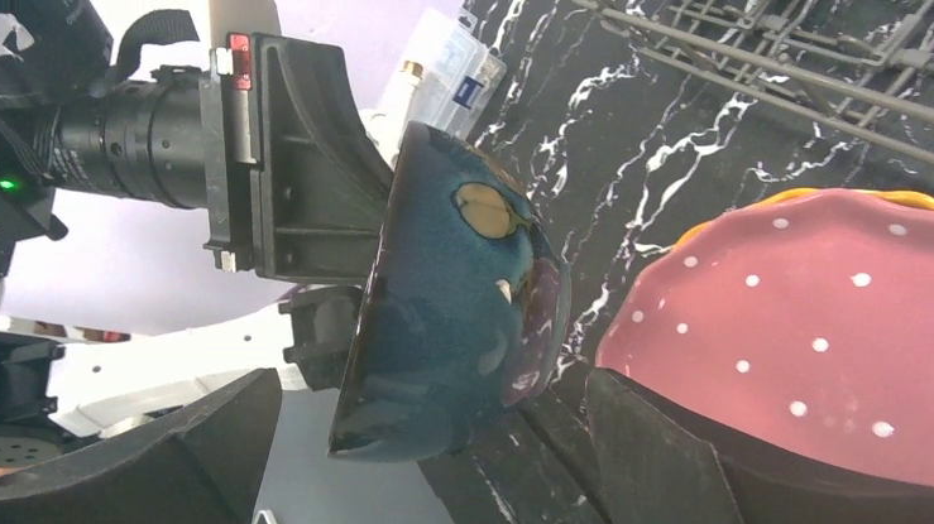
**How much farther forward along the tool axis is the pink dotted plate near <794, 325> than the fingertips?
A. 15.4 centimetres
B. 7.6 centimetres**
B

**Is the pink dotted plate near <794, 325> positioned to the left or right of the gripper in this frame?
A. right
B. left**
A

